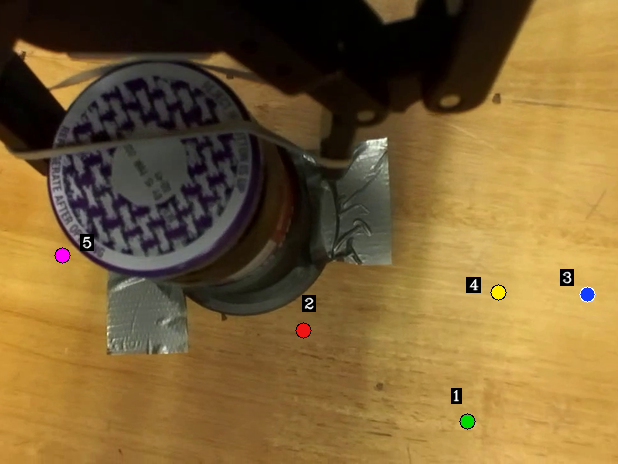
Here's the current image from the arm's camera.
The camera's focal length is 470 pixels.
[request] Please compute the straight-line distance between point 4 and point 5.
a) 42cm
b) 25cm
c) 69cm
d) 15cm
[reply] b
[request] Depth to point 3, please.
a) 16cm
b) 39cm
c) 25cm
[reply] c
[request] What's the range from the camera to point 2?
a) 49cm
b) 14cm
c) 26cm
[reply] c
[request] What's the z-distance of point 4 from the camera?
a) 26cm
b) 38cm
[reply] a
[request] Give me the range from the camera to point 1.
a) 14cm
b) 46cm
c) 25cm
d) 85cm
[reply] c
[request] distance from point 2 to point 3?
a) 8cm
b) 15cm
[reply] b
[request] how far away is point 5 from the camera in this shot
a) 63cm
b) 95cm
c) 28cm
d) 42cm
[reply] c
